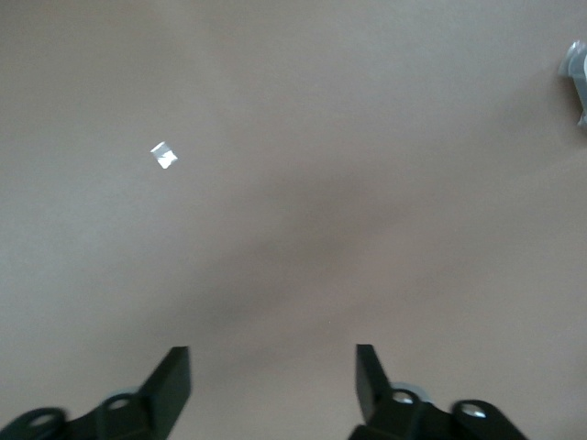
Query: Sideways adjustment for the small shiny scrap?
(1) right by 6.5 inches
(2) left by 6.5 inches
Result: 2
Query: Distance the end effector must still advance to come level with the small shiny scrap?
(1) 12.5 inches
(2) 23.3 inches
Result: 1
